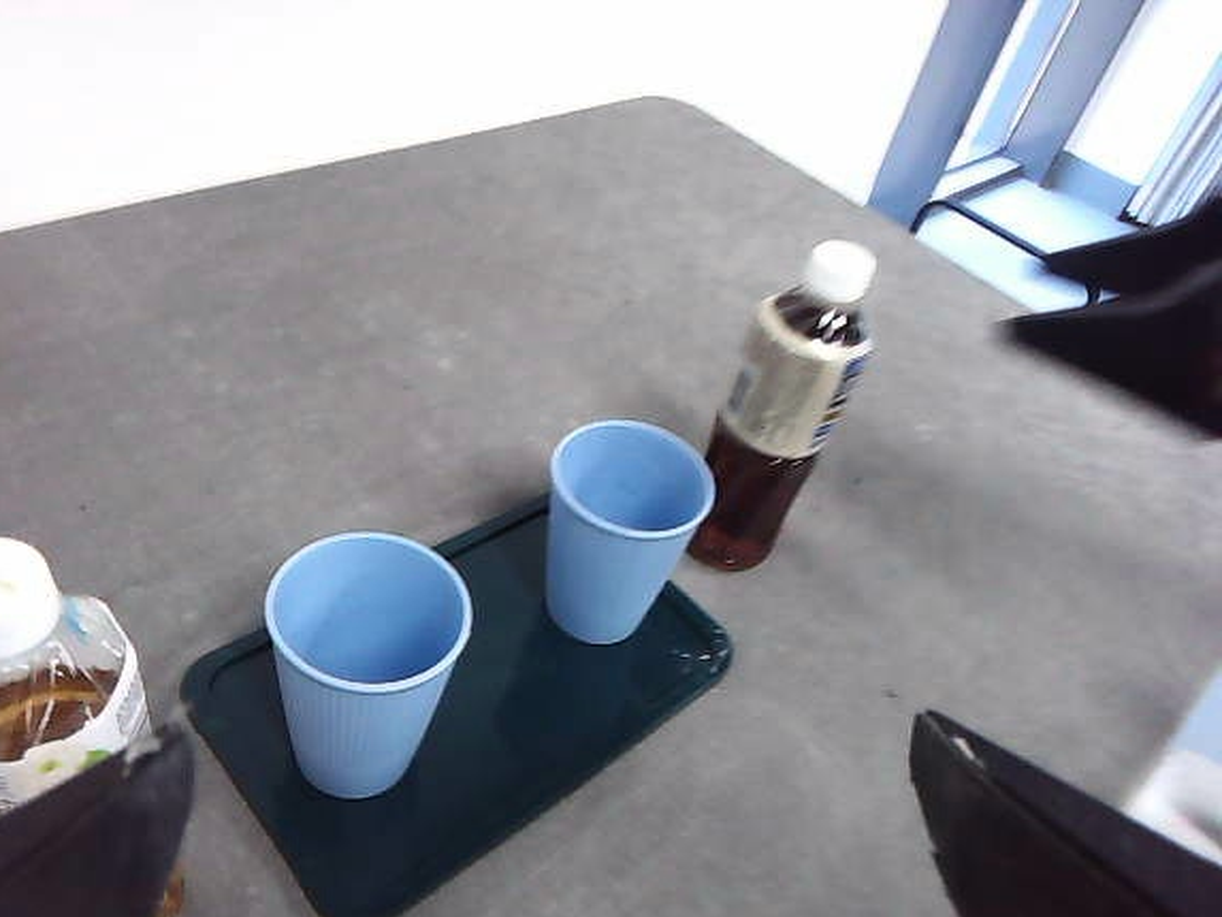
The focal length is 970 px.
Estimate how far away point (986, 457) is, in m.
0.758
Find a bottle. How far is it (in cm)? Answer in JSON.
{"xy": [807, 350], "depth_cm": 47.2}
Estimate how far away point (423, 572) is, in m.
0.433
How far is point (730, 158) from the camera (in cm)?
106.0
